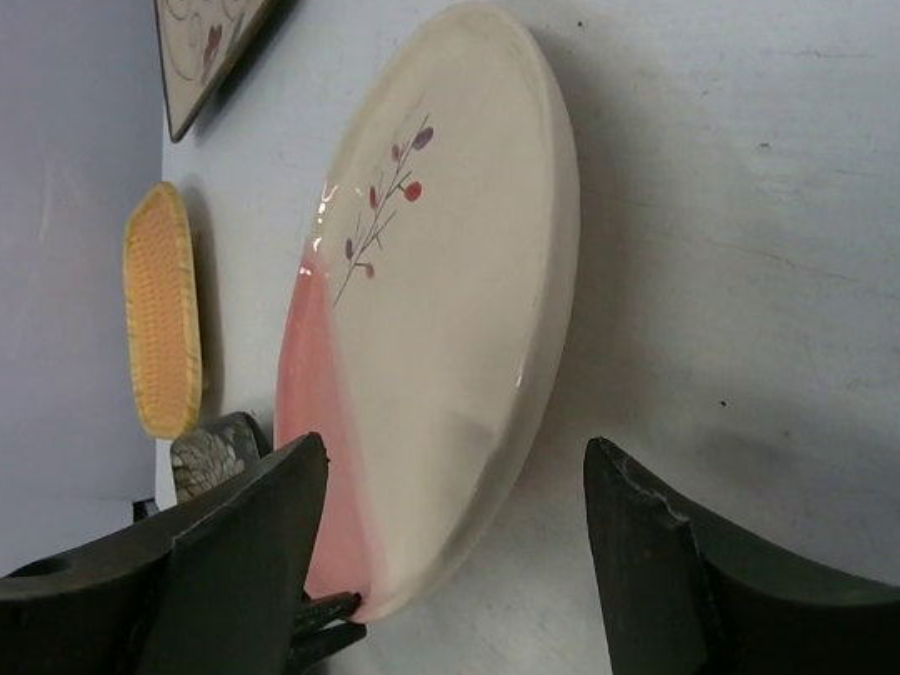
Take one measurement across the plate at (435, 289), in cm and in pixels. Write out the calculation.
True span ≈ 19.0 cm
Edges: (358, 619), (499, 10)
Span in pixels = √((499 - 358)² + (619 - 10)²) = 625 px
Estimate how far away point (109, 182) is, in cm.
60.1
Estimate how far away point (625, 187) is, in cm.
19.1
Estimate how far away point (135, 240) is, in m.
0.59
